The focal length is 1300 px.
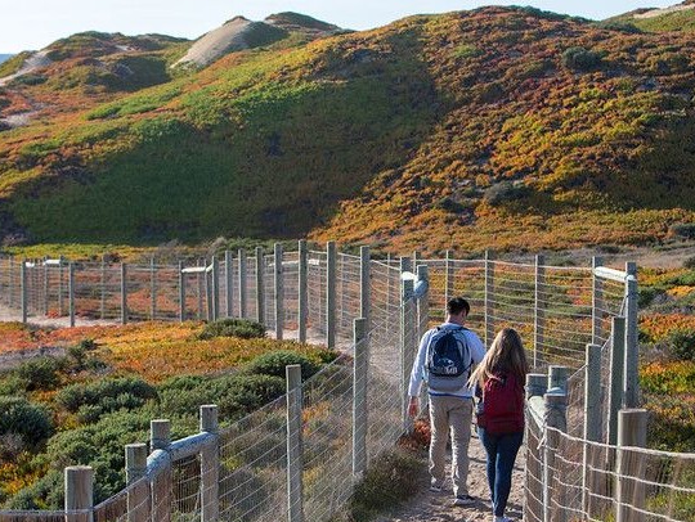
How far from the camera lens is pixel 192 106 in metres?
72.3

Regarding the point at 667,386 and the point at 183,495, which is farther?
the point at 667,386

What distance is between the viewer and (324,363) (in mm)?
16842

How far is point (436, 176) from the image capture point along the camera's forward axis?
57270mm

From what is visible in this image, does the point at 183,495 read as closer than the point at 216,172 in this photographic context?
Yes

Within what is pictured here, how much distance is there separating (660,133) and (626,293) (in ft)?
156

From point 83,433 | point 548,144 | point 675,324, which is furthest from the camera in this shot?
point 548,144

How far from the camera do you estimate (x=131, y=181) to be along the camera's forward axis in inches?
2477

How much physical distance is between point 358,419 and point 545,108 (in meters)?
52.4

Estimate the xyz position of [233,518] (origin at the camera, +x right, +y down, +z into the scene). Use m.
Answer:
(-0.73, 1.66, 8.33)

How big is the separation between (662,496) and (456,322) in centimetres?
319

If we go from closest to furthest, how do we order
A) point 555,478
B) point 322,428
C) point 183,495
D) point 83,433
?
point 555,478 → point 183,495 → point 322,428 → point 83,433

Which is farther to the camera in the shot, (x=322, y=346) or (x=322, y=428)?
(x=322, y=346)

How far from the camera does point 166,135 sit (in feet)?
221

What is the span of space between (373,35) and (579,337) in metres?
63.3

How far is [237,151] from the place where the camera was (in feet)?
215

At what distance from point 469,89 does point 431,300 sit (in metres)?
43.4

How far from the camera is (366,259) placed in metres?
16.9

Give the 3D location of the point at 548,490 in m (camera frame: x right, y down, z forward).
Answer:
(0.91, 1.04, 5.88)

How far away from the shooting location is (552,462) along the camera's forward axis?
5967mm

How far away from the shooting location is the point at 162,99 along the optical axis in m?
77.0

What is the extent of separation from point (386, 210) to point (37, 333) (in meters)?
28.9

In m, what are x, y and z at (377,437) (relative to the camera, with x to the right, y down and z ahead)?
(0.27, 1.58, 11.59)
